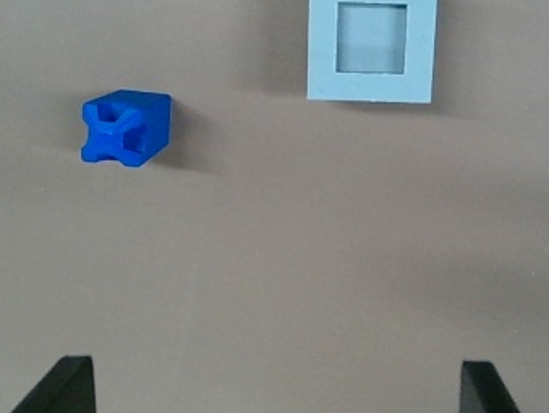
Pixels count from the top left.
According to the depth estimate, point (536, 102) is 0.510 meters from the camera.
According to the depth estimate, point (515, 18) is 0.492 meters from the camera.
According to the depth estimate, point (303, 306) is 0.585 meters from the camera.
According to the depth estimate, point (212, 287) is 0.587 meters from the camera.
